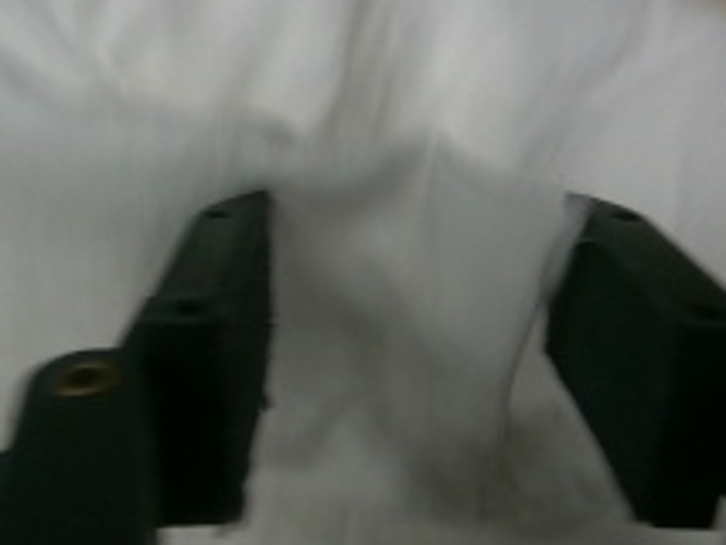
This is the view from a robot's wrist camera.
pixel 591,308 distance from viewpoint (millimeters) = 97
pixel 18,185 to pixel 253,148 straight line (millimeters) = 56
depth reading for pixel 49,270 (millimeters) = 169
viewer distance to pixel 18,185 (millimeters) = 169
sensor-to-pixel 611,338 distance (millimeters) = 91
pixel 253,148/pixel 703,519 closer to camera = pixel 703,519
